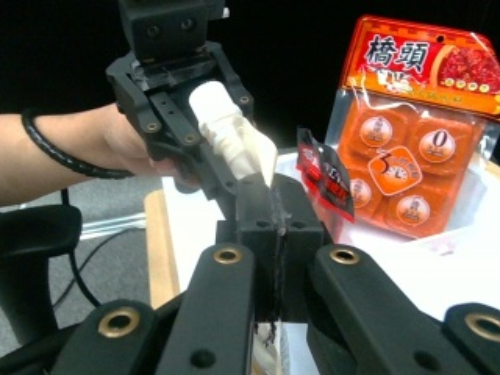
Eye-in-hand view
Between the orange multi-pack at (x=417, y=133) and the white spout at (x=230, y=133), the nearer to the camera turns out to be the white spout.
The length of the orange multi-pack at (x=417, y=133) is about 24.0 centimeters.
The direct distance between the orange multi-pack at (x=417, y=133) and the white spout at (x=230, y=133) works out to 33.5 centimeters.
